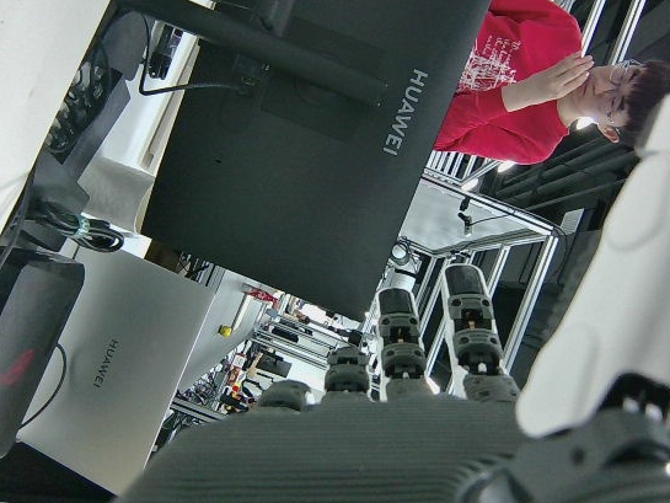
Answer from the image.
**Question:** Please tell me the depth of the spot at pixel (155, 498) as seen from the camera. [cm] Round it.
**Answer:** roughly 8 centimeters

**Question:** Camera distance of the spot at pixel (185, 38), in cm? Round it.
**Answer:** roughly 86 centimeters

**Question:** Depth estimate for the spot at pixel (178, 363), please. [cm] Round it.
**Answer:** roughly 78 centimeters

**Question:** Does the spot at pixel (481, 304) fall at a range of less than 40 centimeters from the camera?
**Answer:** yes

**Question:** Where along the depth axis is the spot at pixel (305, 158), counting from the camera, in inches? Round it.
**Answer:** roughly 27 inches

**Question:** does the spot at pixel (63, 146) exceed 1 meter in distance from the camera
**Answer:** no

